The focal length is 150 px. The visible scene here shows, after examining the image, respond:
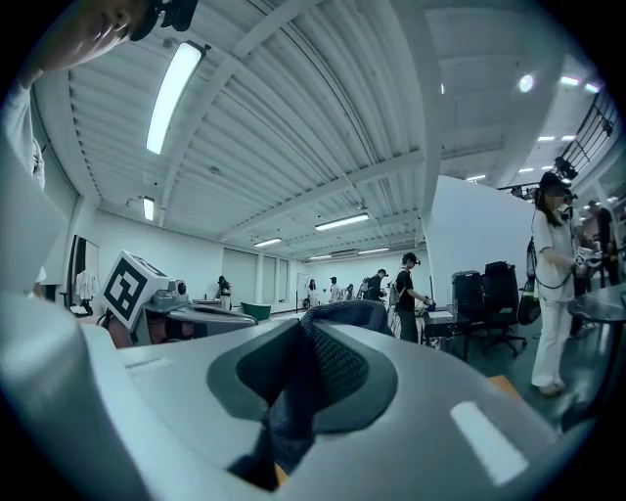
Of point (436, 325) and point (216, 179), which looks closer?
point (436, 325)

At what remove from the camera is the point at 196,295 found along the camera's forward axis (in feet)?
12.24

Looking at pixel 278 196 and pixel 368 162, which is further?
pixel 278 196

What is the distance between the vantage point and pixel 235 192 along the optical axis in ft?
8.02

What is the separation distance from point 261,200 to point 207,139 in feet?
4.86

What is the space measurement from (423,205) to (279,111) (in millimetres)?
2809

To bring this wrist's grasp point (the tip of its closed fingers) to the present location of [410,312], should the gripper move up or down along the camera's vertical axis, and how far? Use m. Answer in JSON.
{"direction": "down", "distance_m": 0.951}

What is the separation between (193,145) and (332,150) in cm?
180.1

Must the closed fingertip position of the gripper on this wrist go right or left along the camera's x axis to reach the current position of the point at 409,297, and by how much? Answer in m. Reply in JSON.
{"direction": "right", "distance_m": 1.510}

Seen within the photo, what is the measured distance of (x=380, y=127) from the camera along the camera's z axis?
1316 millimetres

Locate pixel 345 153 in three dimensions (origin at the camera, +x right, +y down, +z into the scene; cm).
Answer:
(46.6, -122.0, 172.5)

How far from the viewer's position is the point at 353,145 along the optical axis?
159.7 cm

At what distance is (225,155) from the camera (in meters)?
1.63

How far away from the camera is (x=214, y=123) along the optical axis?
3.871ft

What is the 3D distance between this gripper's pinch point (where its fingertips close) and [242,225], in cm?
404.8

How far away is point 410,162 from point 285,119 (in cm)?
162.2

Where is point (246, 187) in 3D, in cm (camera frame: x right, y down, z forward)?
(-109.7, -101.8, 234.9)

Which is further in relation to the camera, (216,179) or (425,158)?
(216,179)

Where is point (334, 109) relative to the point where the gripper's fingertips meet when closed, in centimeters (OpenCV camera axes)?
(24.6, -143.3, 105.4)

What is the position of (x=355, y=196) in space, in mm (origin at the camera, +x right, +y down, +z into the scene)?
(862, -951, 2667)

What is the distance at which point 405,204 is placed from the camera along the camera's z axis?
2.84m

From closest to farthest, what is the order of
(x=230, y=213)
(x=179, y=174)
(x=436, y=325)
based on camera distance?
(x=436, y=325) < (x=179, y=174) < (x=230, y=213)

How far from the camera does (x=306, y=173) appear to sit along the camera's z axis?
210.5 cm

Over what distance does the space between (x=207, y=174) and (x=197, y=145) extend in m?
0.59

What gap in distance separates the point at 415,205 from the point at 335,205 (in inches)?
72.63

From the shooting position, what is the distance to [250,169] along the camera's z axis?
1.96 meters

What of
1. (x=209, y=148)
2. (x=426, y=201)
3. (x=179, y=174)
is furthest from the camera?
(x=426, y=201)
